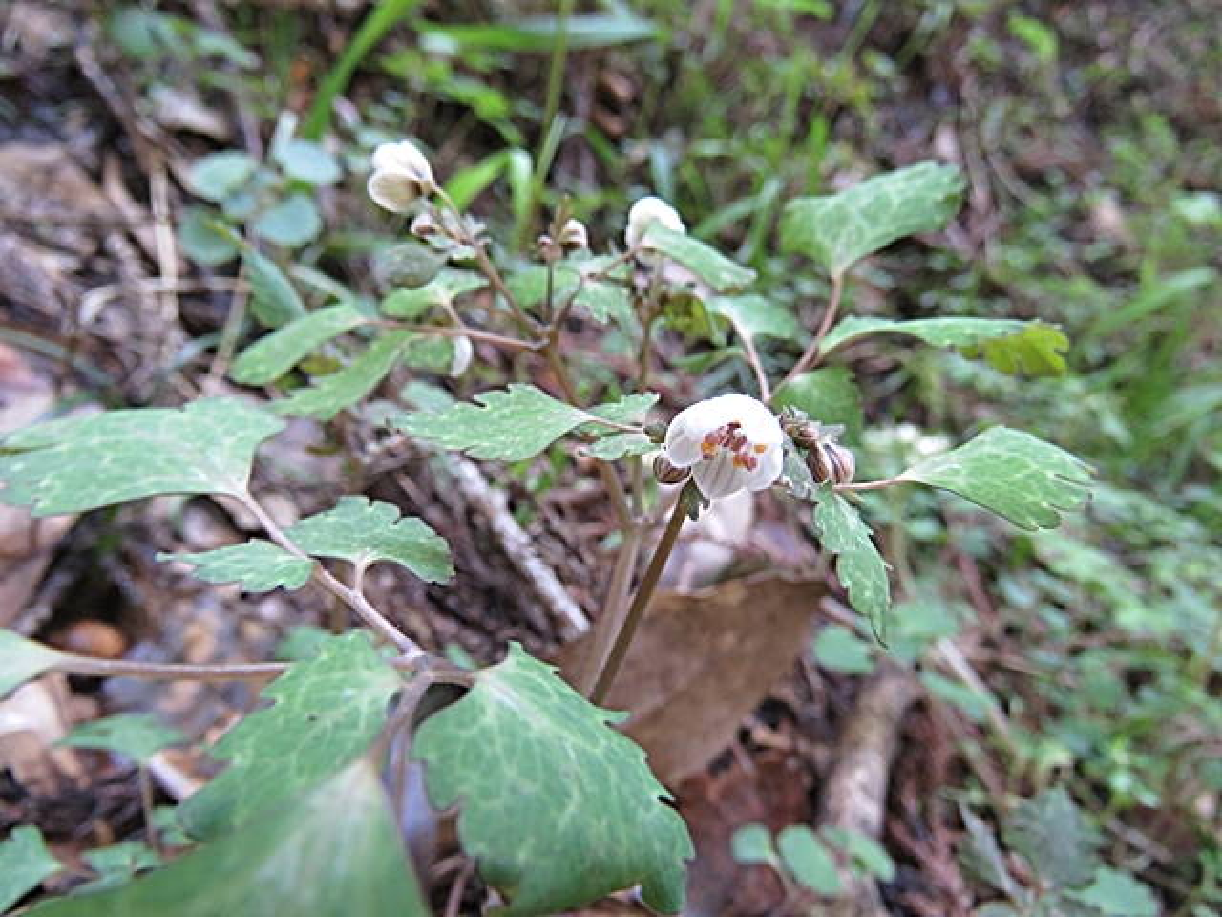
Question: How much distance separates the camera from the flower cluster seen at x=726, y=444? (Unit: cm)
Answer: 6.5 cm

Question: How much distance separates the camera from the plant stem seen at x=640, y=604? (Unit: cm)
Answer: 7.0 cm

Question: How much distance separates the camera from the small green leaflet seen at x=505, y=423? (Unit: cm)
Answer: 6.8 cm

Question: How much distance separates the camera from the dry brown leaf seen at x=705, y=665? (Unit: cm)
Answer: 10.6 cm

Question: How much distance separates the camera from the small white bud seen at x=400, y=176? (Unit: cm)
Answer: 8.4 cm

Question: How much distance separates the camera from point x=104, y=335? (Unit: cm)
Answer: 14.9 cm

